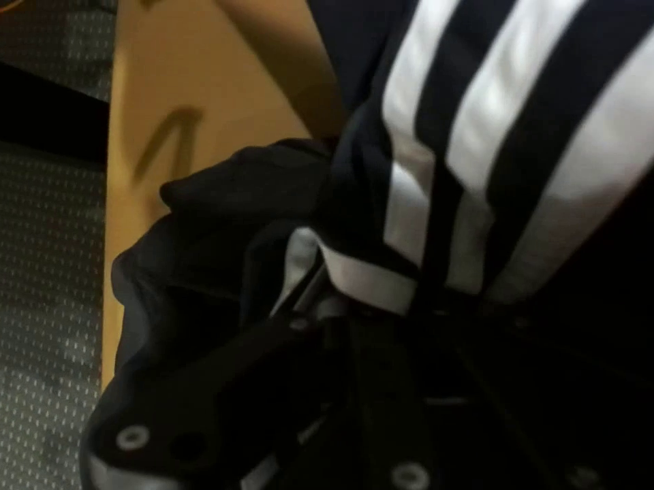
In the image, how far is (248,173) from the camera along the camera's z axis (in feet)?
0.95

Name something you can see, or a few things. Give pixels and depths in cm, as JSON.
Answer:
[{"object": "black clothes", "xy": [239, 198], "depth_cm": 27.3}]

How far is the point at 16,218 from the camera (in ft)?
3.52

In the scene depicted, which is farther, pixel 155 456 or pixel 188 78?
pixel 188 78

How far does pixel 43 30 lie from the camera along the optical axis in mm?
1077

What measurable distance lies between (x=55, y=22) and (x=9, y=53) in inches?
6.07

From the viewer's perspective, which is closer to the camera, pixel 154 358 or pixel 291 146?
pixel 154 358

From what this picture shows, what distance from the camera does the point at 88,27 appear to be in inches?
40.46

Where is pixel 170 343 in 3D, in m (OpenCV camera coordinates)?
(-0.083, 0.052, 0.259)

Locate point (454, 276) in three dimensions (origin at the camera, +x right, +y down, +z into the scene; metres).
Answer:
(0.032, 0.008, 0.129)

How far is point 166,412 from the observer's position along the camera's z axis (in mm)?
90

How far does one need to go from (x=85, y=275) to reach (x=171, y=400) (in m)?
1.02

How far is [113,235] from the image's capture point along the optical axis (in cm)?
40.8

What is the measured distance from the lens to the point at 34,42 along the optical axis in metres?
1.09

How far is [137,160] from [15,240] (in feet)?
2.85

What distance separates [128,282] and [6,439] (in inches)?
40.18

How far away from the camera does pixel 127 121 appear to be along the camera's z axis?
15.88 inches

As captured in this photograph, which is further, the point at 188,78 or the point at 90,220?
the point at 90,220
